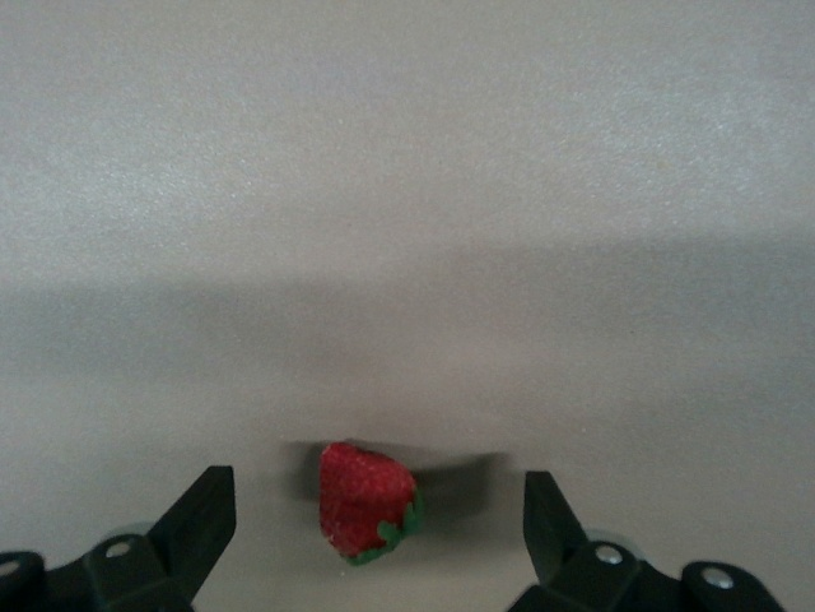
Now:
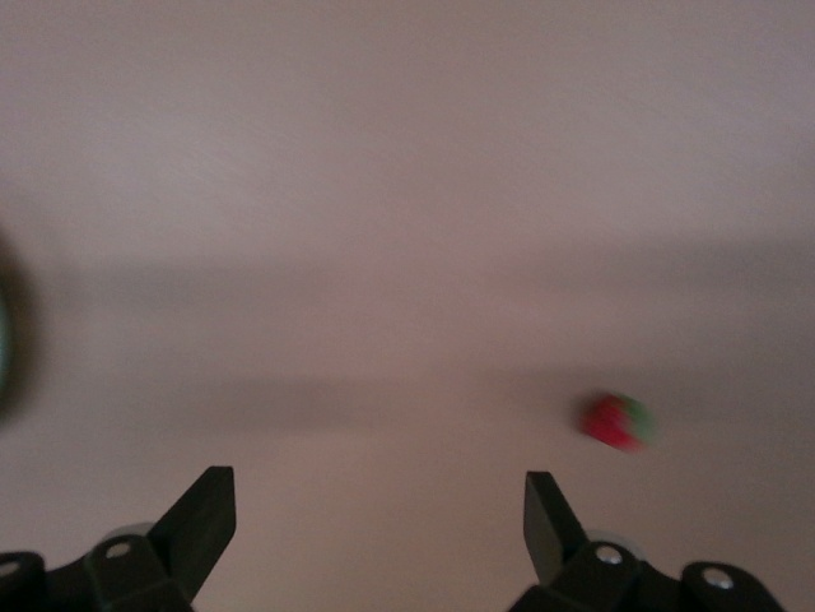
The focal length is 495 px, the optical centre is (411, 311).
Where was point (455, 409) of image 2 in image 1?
[74, 455]
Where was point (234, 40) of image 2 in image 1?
out of view
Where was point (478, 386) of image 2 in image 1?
[107, 410]
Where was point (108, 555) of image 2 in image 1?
on the gripper
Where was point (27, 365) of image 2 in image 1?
out of view
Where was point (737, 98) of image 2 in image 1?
out of view
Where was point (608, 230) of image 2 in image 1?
[301, 86]
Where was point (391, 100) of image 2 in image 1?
out of view
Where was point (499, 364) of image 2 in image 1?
[139, 364]
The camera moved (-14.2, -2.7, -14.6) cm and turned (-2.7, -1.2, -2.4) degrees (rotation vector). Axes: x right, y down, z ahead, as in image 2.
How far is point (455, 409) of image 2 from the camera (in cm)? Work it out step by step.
Same point in image 1: (74, 455)
Lens distortion: small
With the camera's turn undone = (74, 455) rotated by (2.7, 1.2, 2.4) degrees = (88, 415)
Parallax in x = 88 − 455 = -367 px
Pixels from centre = 88 − 411 = -323 px
Depth = (focal length × move right − pixels from centre × move ahead) / parallax = (495 × (-14.2) − (-323) × (-14.6)) / (-367) = (-7029 − 4715.8) / (-367) = -11744.8 / (-367) = 32.0 cm
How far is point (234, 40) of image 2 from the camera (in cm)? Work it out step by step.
Same point in image 1: out of view, so can't triangulate
Depth by eye ≈ 28.2 cm
